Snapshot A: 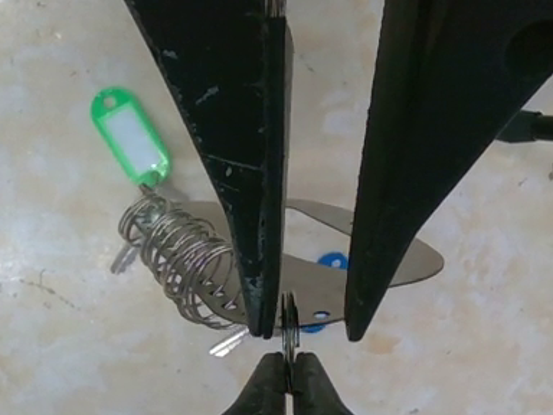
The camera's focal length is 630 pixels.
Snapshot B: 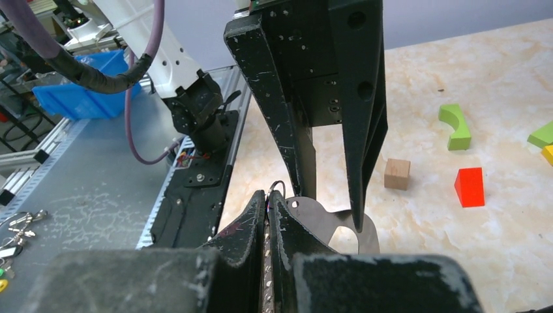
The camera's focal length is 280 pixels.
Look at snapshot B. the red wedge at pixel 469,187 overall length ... 49 mm
